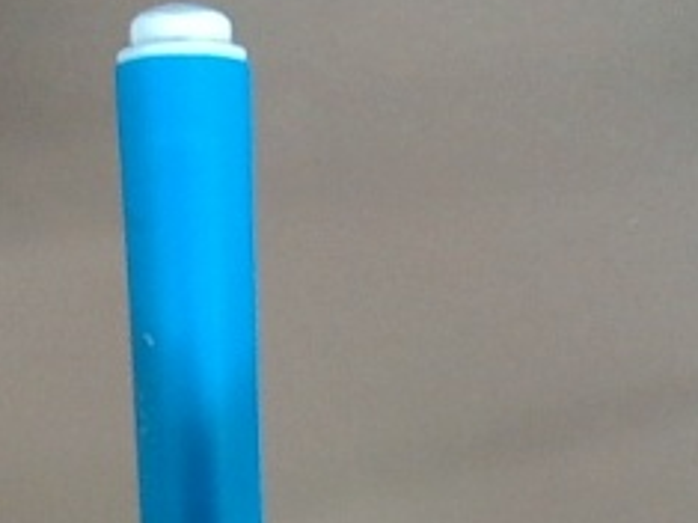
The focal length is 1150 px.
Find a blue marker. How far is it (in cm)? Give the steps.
Pixel: (185, 138)
Edge pixels: (138, 414), (256, 411)
Size in the image = √((256 − 138)² + (414 − 411)²) = 118 px
Real size ≈ 1.3 cm
Distance from the camera = focal length × real size / size in the image = 1150 × 1.3 / 118 = 12.7 cm
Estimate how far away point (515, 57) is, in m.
0.317
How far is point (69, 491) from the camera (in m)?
0.426
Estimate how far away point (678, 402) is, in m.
0.443
